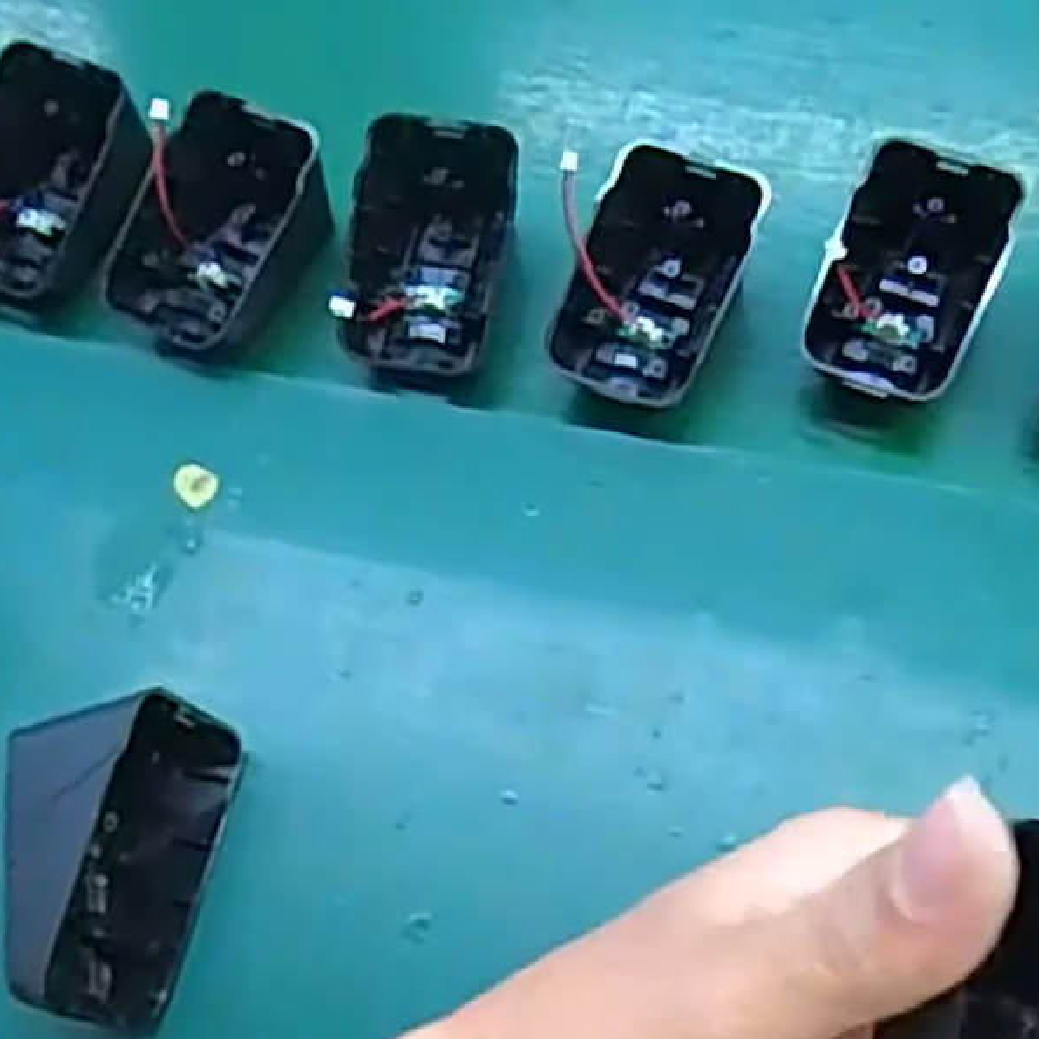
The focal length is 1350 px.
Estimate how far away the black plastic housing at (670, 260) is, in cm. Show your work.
Endpoints: (653, 144), (653, 410)
True size ≈ 7.4 cm
Apparent size = 410 - 144 = 266 px
Depth = focal length × true size / apparent size = 1350 × 7.4 / 266 = 37.6 cm
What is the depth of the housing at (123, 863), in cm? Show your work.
Endpoints: (141, 690), (141, 1035)
True size ≈ 7.8 cm
Apparent size = 1035 - 690 = 345 px
Depth = focal length × true size / apparent size = 1350 × 7.8 / 345 = 30.5 cm
